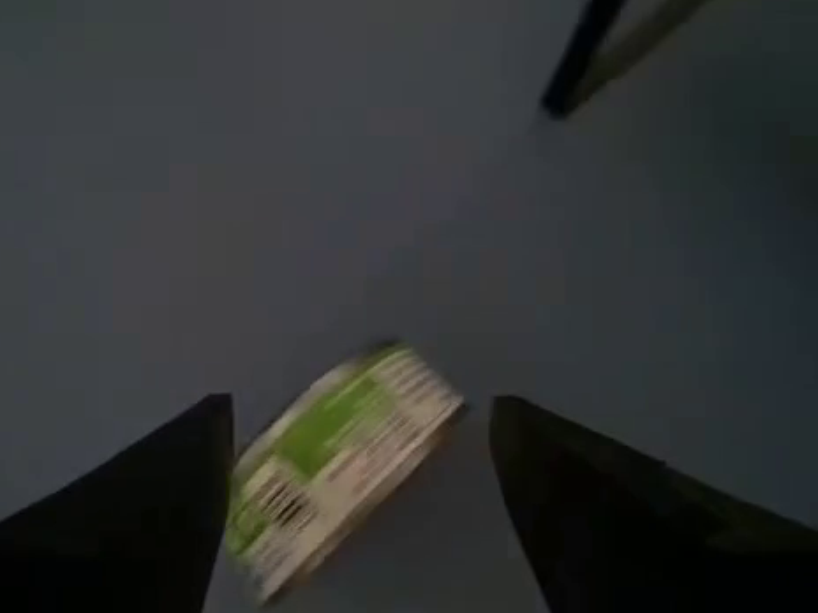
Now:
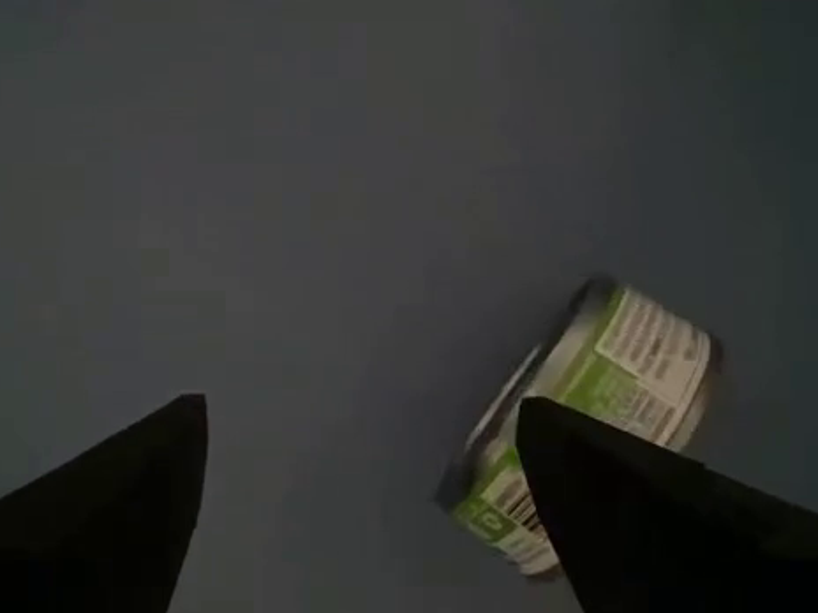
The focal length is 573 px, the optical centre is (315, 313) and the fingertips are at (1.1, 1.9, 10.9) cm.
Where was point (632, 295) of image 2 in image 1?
[409, 352]
